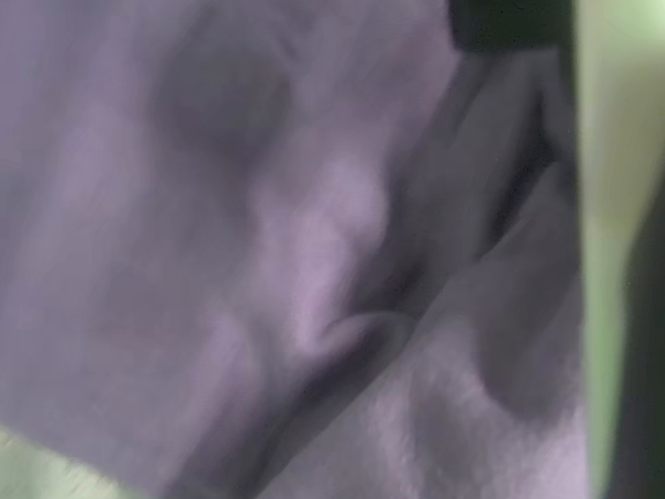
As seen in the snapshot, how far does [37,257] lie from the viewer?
15.2cm

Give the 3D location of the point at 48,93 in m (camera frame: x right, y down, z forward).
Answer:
(-0.086, -0.044, 0.149)

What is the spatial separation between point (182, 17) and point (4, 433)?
0.138 metres

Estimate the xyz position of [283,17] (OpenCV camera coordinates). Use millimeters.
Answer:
(-16, -71, 163)

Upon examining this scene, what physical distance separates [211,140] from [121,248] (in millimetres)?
43

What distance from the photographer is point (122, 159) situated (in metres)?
0.152

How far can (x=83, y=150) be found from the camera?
5.89 inches

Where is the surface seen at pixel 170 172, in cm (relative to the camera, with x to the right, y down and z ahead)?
(-5.1, -2.2, 15.4)

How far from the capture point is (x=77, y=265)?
153 mm

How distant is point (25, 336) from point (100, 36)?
0.301 feet

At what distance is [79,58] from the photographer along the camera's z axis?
151 millimetres

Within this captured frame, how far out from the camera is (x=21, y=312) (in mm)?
153

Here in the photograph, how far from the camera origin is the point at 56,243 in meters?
0.151

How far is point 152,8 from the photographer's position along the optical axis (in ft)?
0.509

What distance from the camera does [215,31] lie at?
0.158m
